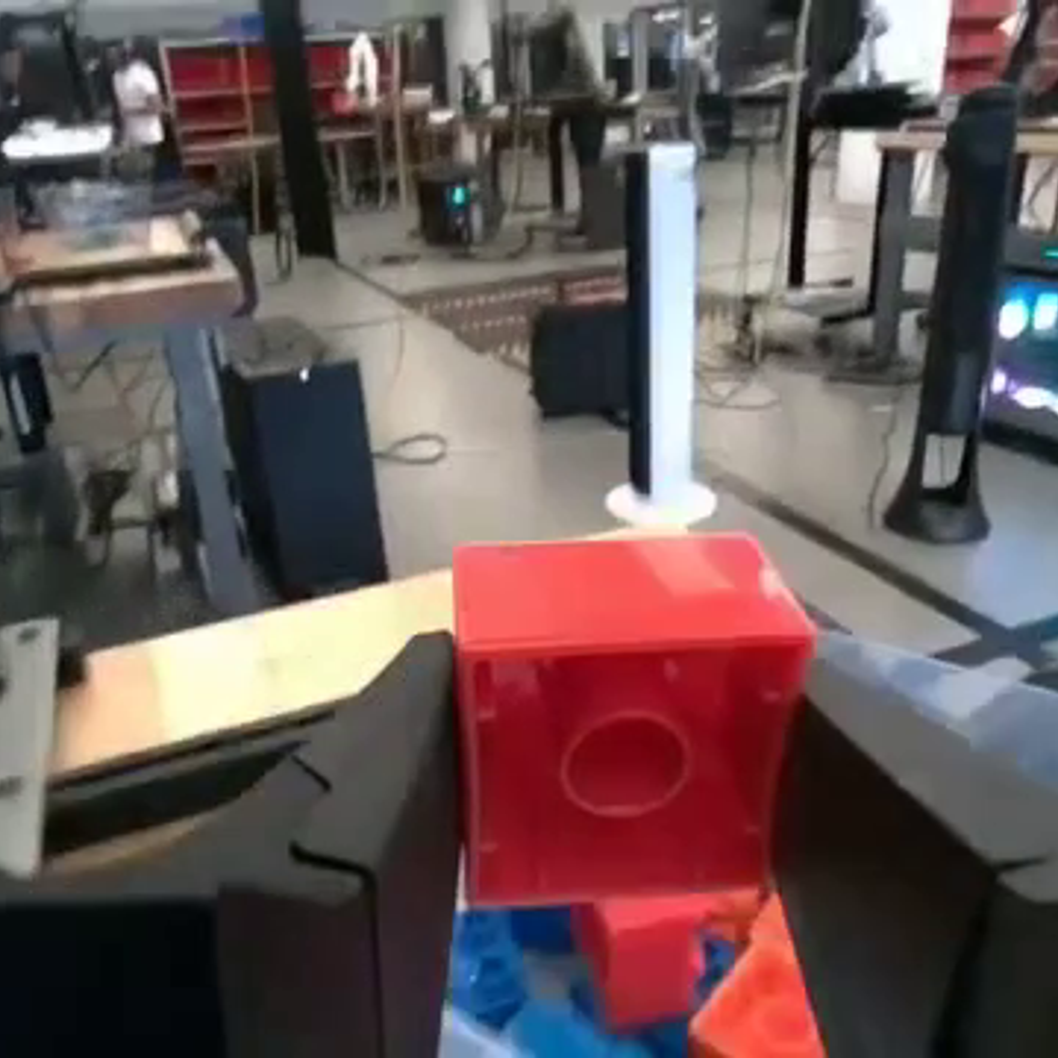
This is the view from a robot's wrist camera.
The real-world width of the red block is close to 32 millimeters.
